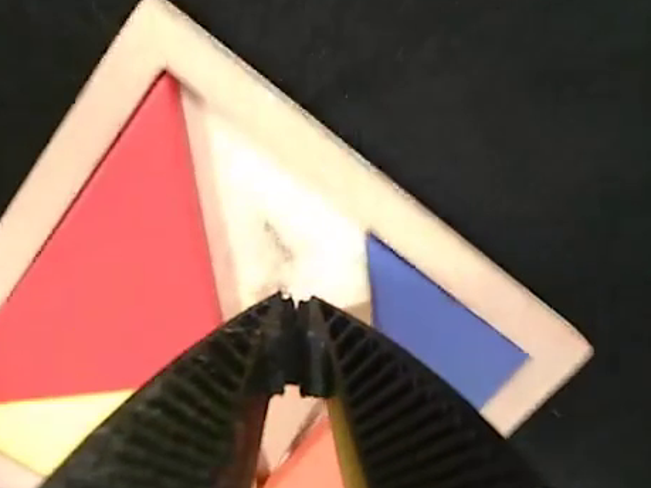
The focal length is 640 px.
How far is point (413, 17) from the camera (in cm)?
12.9
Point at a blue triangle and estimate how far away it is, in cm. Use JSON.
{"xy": [414, 311], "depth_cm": 14.6}
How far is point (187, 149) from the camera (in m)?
0.133
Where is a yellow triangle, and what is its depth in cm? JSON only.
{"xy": [37, 431], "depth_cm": 15.5}
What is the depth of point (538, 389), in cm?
15.1
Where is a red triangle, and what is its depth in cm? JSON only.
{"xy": [115, 295], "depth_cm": 14.2}
